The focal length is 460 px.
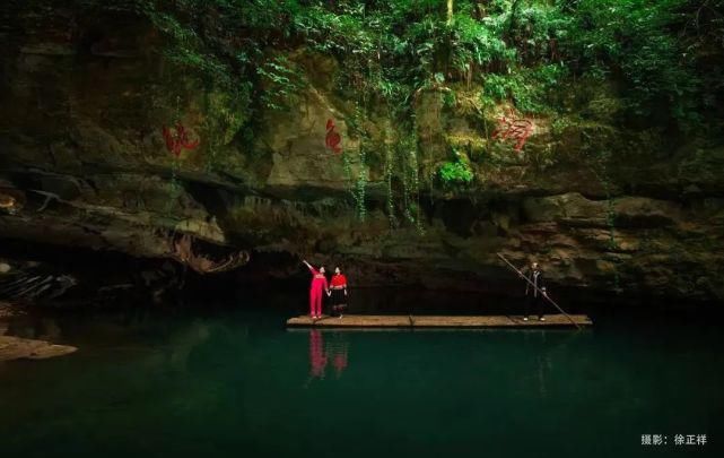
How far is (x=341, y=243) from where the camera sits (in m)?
14.2

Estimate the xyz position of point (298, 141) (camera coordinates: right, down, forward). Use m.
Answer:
(-1.47, -2.02, 10.76)

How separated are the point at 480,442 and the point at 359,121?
7.72 m

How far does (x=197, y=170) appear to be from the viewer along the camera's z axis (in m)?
10.7

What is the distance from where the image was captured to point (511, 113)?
11.0m

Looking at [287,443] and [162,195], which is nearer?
[287,443]

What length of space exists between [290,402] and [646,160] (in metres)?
9.46

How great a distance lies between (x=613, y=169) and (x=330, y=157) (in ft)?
21.7

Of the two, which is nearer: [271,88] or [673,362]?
[673,362]

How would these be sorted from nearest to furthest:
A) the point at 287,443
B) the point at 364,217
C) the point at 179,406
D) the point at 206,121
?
the point at 287,443, the point at 179,406, the point at 206,121, the point at 364,217

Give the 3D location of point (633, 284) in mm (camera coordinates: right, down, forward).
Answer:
(6839, 1396, 11688)

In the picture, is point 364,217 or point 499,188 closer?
point 499,188

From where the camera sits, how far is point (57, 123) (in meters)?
9.66

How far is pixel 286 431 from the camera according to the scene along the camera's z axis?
210 inches

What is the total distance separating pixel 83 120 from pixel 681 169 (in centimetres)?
1301

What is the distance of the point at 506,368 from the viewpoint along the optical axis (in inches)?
301

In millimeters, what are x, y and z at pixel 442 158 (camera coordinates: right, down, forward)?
(1926, -1682, 11125)

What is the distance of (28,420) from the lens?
5.41 meters

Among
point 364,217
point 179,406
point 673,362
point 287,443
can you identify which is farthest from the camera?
point 364,217

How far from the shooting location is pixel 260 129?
35.1 ft

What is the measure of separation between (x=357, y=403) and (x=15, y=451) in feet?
12.3

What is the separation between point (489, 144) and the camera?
35.9 ft

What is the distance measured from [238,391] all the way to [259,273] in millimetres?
10211
